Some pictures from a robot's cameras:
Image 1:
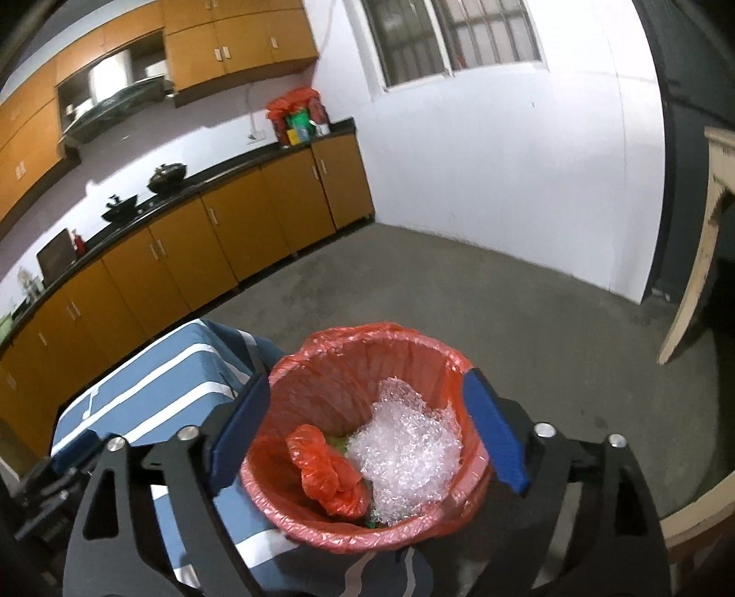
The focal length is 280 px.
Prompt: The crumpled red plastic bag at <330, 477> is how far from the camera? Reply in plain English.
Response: The crumpled red plastic bag at <330, 477> is at a depth of 0.9 feet.

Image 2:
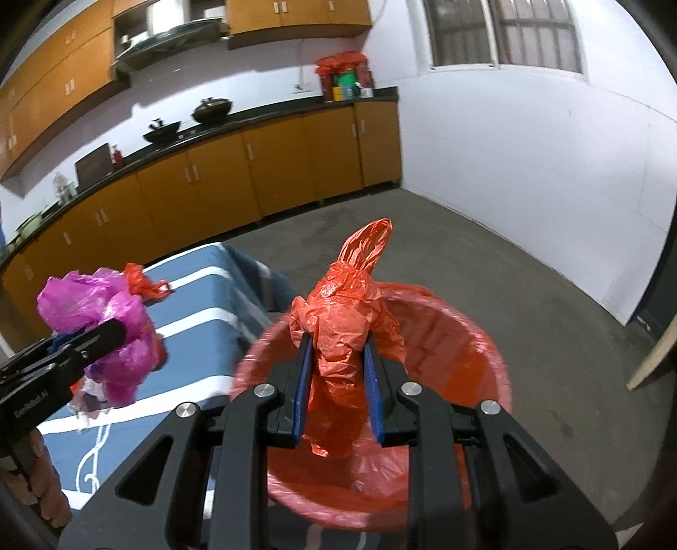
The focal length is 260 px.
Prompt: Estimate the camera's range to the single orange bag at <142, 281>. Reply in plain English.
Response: Along the camera's viewing axis, the single orange bag at <142, 281> is 1.2 feet out.

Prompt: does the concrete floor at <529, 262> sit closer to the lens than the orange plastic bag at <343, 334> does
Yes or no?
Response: no

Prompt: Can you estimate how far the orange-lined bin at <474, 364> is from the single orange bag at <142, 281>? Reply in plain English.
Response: The 3D distance between the single orange bag at <142, 281> and the orange-lined bin at <474, 364> comes to 1.7 feet.

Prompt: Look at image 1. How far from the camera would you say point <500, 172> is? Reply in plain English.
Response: By my estimate, point <500, 172> is 3.7 feet from the camera.

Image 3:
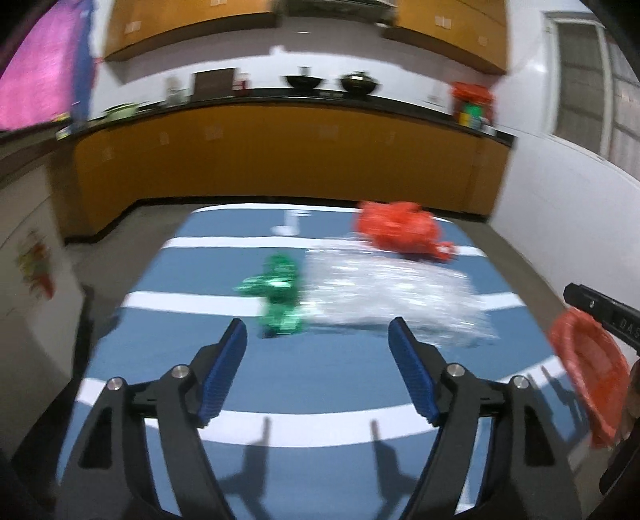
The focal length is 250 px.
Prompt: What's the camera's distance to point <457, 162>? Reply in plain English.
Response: The distance between the lens and point <457, 162> is 4.9 feet.

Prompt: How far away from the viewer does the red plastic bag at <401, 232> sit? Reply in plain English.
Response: The range from the camera to the red plastic bag at <401, 232> is 1.1 feet.

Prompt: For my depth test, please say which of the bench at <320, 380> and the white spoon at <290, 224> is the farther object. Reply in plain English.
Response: Of the bench at <320, 380> and the white spoon at <290, 224>, the one sitting further away is the white spoon.

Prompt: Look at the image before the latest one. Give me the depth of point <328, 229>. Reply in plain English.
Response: The z-distance from the camera to point <328, 229> is 5.1 feet.

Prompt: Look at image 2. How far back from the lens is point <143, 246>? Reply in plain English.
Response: Along the camera's viewing axis, point <143, 246> is 4.6 feet out.

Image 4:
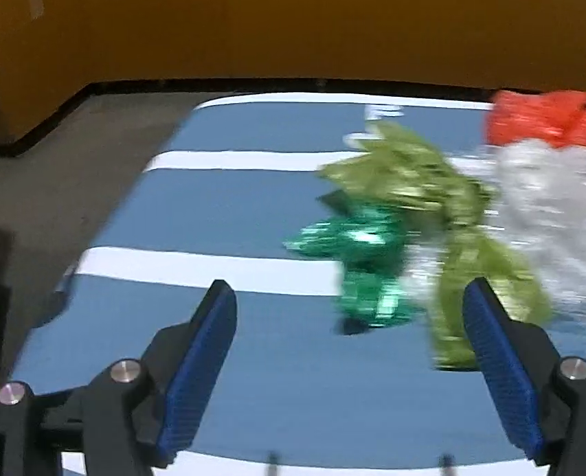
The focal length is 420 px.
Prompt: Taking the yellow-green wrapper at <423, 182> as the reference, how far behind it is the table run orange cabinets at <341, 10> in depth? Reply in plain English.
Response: The table run orange cabinets at <341, 10> are farther from the camera than the yellow-green wrapper at <423, 182> by 3.7 feet.

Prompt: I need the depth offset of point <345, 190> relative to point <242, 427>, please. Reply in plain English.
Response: Relative to point <242, 427>, point <345, 190> is further back by 0.3 feet.

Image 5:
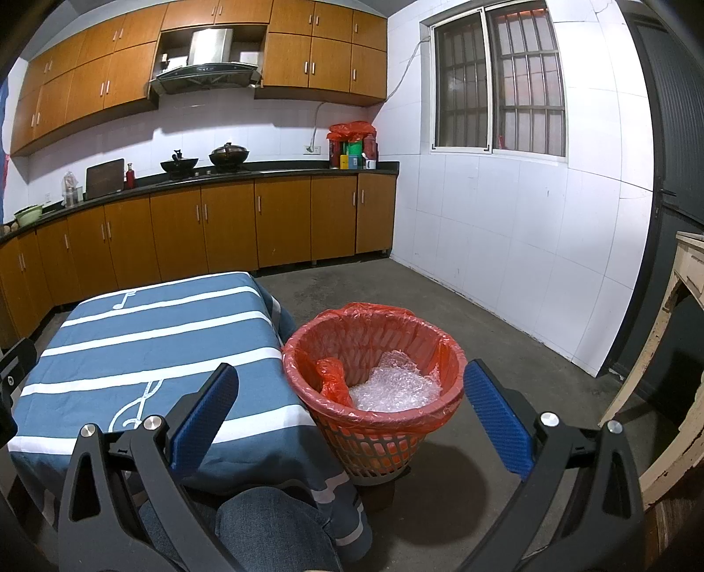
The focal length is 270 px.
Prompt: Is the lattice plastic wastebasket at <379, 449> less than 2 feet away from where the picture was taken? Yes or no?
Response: yes

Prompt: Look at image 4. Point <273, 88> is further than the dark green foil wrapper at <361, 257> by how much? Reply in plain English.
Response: The front-to-back separation from the dark green foil wrapper at <361, 257> back to point <273, 88> is 4.7 feet.

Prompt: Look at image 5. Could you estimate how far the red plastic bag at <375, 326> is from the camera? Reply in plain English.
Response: The red plastic bag at <375, 326> is at a depth of 1.6 feet.

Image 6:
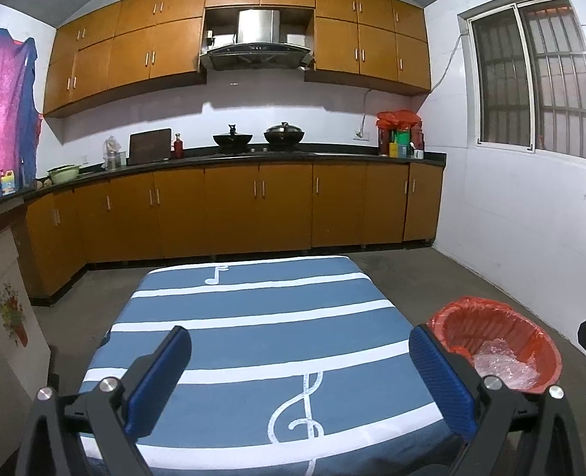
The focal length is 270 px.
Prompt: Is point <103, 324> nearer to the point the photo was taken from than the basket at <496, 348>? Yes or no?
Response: no

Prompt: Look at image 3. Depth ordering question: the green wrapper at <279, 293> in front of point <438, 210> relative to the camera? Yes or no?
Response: yes

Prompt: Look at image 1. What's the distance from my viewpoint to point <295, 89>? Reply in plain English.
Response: Looking through the camera, point <295, 89> is about 5.8 feet away.

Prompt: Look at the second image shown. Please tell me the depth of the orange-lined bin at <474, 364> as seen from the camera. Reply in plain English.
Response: The distance from the camera to the orange-lined bin at <474, 364> comes out to 0.8 feet.

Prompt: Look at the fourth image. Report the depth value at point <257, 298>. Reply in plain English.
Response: Point <257, 298> lies at roughly 0.8 feet from the camera.

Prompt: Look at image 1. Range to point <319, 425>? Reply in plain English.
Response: By my estimate, point <319, 425> is 1.2 feet from the camera.

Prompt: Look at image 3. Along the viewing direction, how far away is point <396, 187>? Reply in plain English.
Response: The estimated depth of point <396, 187> from the camera is 5.3 feet.

